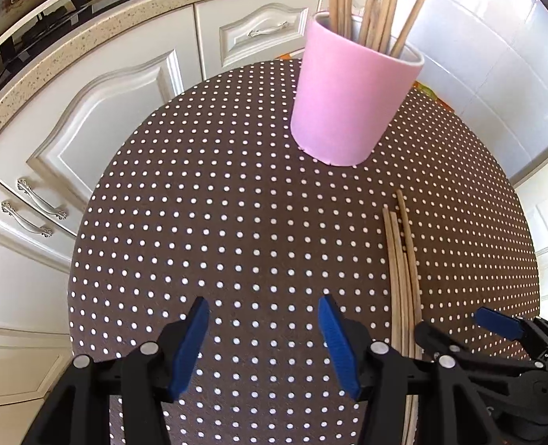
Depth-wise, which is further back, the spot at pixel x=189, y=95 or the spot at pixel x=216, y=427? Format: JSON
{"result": "spot at pixel x=189, y=95"}
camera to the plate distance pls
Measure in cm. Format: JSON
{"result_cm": null}
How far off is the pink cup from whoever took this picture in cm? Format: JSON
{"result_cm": 14.4}
